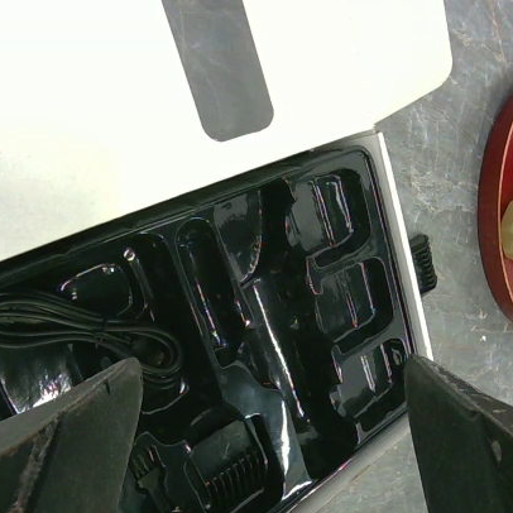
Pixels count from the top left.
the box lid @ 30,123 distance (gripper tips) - 0.14 metres
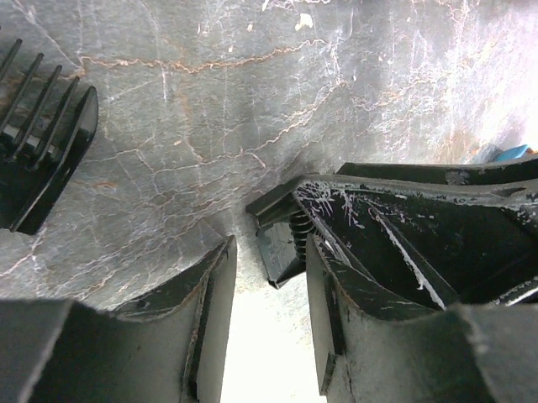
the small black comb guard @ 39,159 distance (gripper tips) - 0.09 metres
